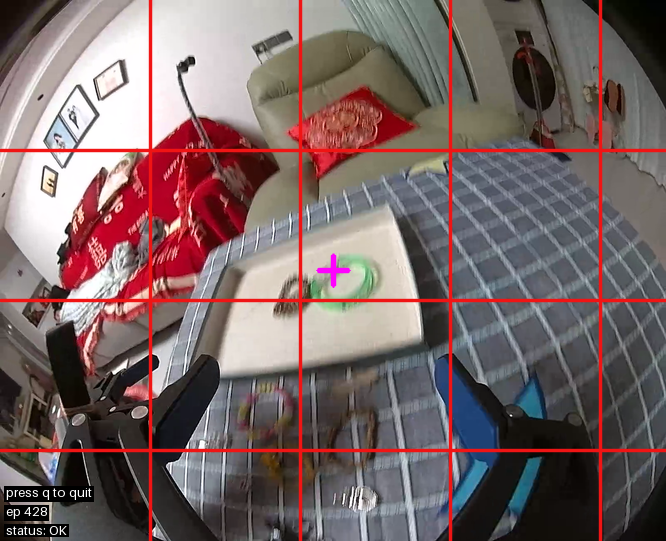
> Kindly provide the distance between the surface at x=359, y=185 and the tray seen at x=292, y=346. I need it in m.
Approximately 0.332 metres.
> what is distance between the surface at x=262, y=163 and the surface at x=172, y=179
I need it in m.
Looks like 0.593 metres.
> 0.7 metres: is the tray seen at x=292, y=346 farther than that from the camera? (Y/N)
N
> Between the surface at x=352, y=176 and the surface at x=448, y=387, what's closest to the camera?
That's the surface at x=448, y=387.
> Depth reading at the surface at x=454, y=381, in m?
Close to 0.084 metres.
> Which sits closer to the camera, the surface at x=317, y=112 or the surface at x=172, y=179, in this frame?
The surface at x=317, y=112, it seems.
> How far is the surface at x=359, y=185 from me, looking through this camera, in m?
Roughly 0.463 metres from the viewpoint.
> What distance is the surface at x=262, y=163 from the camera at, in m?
It's roughly 1.390 metres from the lens.
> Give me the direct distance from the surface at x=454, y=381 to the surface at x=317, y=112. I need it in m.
1.123 metres or so.
